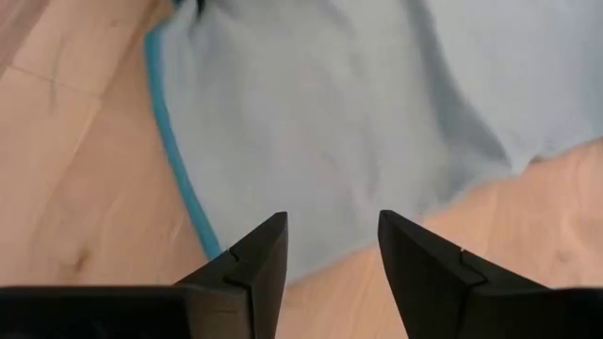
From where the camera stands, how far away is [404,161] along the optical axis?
18.6cm

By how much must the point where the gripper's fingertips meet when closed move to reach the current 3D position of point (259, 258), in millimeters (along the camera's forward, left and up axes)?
(-40, 20, -1)

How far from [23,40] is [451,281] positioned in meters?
0.220

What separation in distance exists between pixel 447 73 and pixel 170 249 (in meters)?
0.199

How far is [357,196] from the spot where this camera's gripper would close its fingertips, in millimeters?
71

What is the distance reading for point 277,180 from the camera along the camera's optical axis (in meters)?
0.170

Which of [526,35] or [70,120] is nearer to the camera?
[70,120]

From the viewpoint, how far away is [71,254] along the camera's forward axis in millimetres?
147

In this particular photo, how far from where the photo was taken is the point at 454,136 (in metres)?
0.195

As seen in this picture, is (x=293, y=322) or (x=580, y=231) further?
(x=580, y=231)

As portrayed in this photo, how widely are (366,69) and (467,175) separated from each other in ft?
0.304

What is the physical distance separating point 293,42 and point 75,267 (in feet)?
0.549

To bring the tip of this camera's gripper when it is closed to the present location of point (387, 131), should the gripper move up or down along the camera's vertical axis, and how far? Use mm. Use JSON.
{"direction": "up", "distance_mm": 43}

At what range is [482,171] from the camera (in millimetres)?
194

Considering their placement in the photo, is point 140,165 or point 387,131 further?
point 387,131

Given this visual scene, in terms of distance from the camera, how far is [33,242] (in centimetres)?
14.5

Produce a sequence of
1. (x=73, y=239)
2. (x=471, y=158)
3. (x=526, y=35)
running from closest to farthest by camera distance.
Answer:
(x=73, y=239)
(x=471, y=158)
(x=526, y=35)

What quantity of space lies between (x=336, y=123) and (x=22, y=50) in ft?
0.562

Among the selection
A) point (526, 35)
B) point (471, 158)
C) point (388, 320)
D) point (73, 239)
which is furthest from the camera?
point (526, 35)

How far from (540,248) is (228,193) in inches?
7.80

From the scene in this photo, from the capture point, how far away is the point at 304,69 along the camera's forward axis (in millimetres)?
183

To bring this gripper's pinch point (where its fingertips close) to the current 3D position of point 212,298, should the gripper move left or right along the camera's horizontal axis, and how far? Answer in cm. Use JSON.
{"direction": "left", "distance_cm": 2.3}

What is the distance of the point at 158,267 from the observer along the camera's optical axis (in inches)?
6.01

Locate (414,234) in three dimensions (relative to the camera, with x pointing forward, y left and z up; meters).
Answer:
(0.084, -0.031, -0.017)

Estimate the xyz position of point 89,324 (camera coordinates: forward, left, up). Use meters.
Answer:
(0.036, 0.025, -0.018)

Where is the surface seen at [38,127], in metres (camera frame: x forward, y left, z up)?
(0.153, 0.134, 0.022)

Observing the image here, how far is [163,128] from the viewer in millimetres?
164
